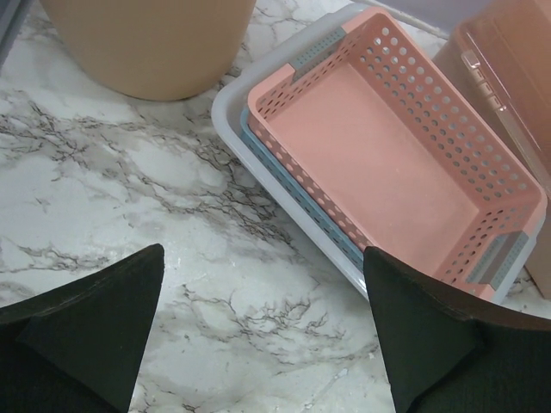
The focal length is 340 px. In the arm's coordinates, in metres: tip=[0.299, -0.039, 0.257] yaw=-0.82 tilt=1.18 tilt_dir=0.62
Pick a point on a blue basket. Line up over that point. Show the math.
Blue basket: at (311, 206)
Going straight down, the gripper lands at: (207, 286)
Error right in the image ≈ 0.089 m
Error up in the image ≈ 0.073 m
Image right, in the arm's axes = (cos(yaw), sin(yaw)) = (cos(-0.82), sin(-0.82)) = (0.682, -0.731)
Image up, in the arm's axes = (-sin(yaw), cos(yaw)) = (0.731, 0.682)
Move = error right * image right + error up * image up = 0.089 * (0.682, -0.731) + 0.073 * (0.731, 0.682) = (0.114, -0.015) m
Target = tip + move = (0.299, -0.039) + (0.114, -0.015) = (0.413, -0.054) m
Length of the move = sqrt(0.114^2 + (-0.015)^2) = 0.115 m
Lined up before the move (within 0.02 m)? 0.115 >= 0.02, so no
